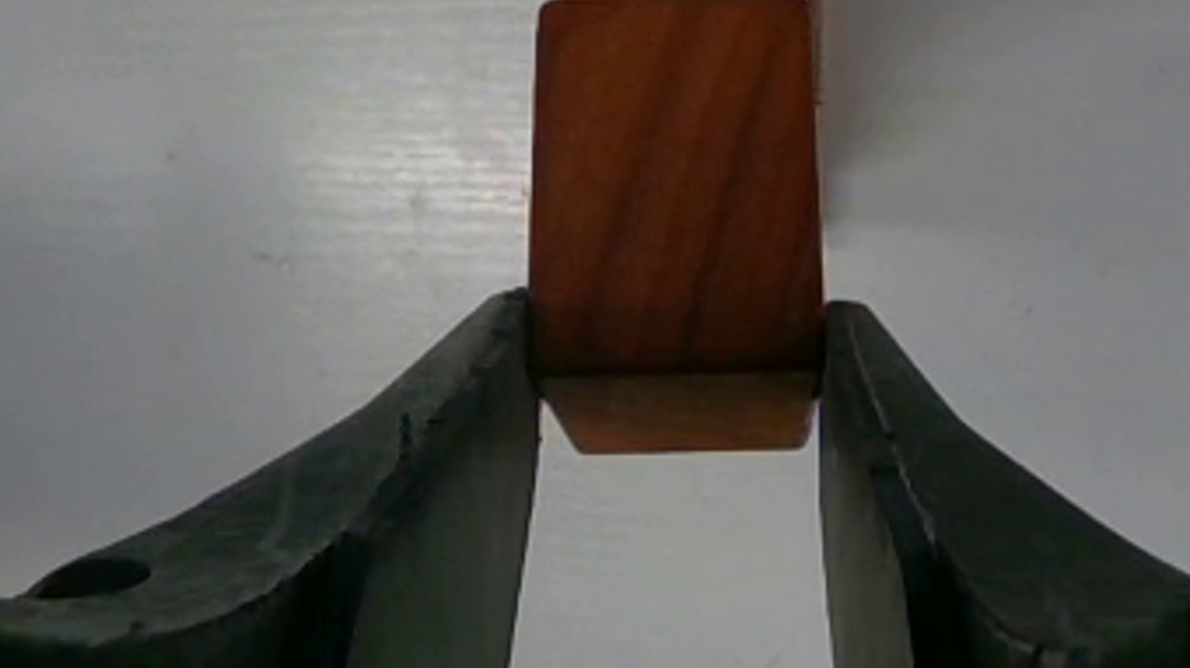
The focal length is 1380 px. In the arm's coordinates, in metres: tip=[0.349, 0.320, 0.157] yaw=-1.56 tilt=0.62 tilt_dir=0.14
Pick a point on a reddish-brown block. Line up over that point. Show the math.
Reddish-brown block: at (673, 190)
Spot straight below the gripper: (679, 334)
Offset right in the picture ~ 0.000 m
Offset up in the picture ~ 0.018 m
Picture right, in the arm's axes = (cos(yaw), sin(yaw)) = (cos(-1.56), sin(-1.56)) = (0.011, -1.000)
Picture up, in the arm's axes = (-sin(yaw), cos(yaw)) = (1.000, 0.011)
Move = offset right * picture right + offset up * picture up = 0.000 * (0.011, -1.000) + 0.018 * (1.000, 0.011) = (0.018, 0.000) m
Target = tip + move = (0.349, 0.320) + (0.018, 0.000) = (0.367, 0.320) m
Length of the move = sqrt(0.018**2 + 0.000**2) = 0.018 m
Lined up before moving (within 0.02 m)? 0.018 < 0.02, so yes
